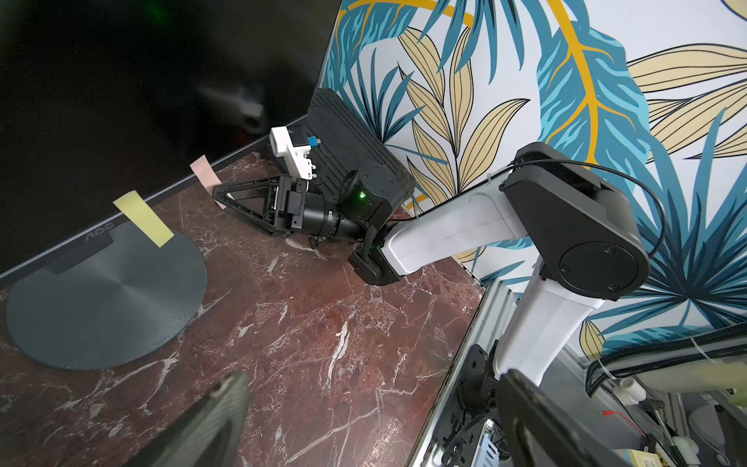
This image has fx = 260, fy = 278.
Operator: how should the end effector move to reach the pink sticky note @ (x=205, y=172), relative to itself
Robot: left by 19.9 centimetres, up by 0.8 centimetres, forward by 24.5 centimetres
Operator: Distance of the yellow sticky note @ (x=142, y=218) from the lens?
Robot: 26.5 centimetres
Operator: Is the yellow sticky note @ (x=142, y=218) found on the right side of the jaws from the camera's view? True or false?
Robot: false
